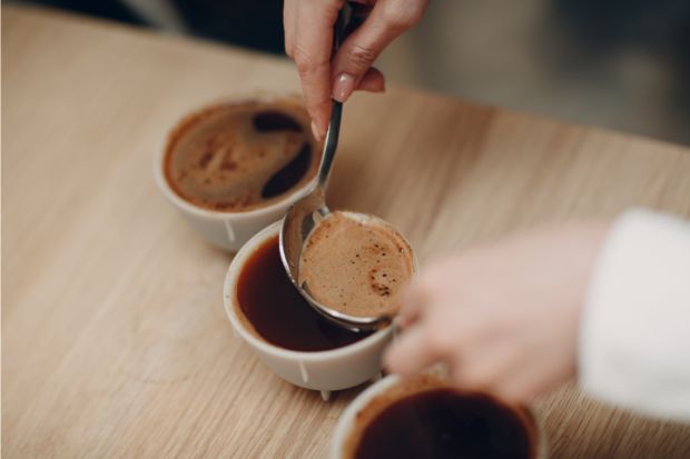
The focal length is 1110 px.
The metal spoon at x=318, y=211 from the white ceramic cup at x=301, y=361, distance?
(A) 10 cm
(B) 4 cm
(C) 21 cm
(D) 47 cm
(A)
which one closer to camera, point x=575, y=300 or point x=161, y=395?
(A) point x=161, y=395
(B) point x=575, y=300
(B)
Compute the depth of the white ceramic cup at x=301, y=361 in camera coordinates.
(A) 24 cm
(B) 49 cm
(B)
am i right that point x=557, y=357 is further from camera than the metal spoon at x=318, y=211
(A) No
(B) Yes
(A)
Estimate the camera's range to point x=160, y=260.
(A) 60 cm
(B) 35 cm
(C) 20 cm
(A)
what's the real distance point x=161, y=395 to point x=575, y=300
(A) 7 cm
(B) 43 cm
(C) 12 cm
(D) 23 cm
(D)
